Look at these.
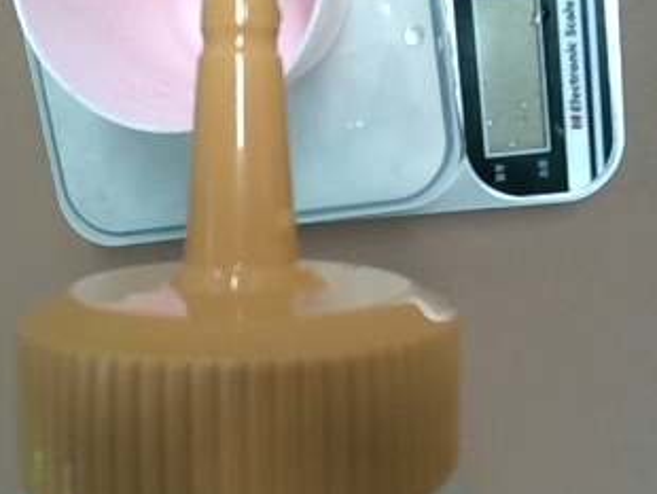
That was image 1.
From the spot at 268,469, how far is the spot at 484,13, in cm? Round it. 22 cm
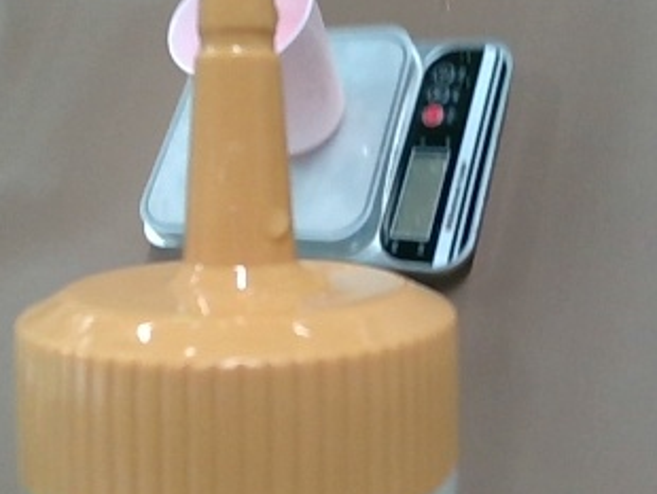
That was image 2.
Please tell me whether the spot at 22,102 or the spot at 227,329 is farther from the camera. The spot at 22,102
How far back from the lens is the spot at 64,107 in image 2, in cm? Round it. 61 cm
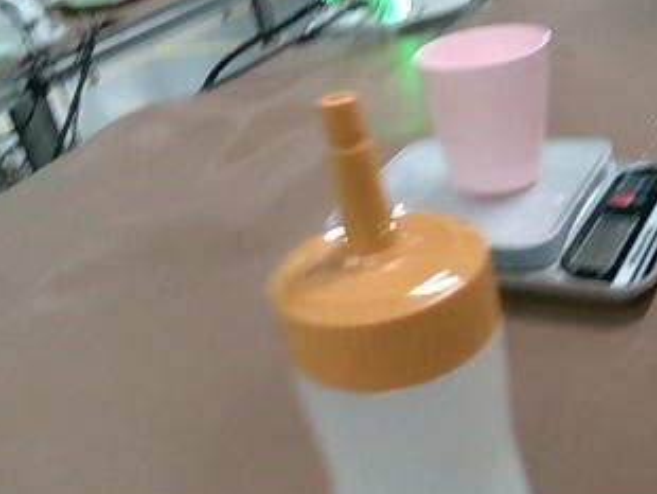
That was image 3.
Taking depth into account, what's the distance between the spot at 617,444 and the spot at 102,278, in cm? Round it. 39 cm
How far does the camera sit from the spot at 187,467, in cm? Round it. 39 cm
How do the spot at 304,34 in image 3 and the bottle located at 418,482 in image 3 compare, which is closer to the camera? The bottle located at 418,482 in image 3
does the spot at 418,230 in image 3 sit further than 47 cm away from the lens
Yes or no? No
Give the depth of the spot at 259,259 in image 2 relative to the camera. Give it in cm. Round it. 10 cm
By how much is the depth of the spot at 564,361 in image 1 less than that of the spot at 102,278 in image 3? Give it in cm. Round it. 29 cm
